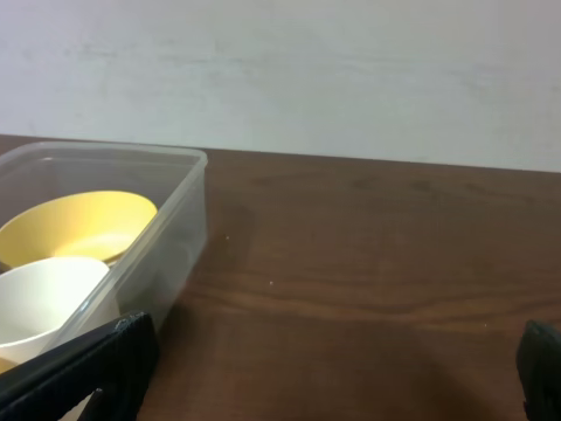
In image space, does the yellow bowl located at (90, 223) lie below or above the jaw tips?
above

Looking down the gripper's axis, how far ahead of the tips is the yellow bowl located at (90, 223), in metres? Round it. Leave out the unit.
0.23

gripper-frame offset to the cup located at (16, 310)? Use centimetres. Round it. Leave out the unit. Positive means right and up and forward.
(-21, -10, 13)

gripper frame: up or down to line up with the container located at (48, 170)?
down

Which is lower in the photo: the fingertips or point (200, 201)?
the fingertips

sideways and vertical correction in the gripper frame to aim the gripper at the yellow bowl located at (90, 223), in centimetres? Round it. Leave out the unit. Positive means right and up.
(-22, -8)

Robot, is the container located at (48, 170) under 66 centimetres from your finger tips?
yep

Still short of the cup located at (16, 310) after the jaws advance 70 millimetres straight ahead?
yep

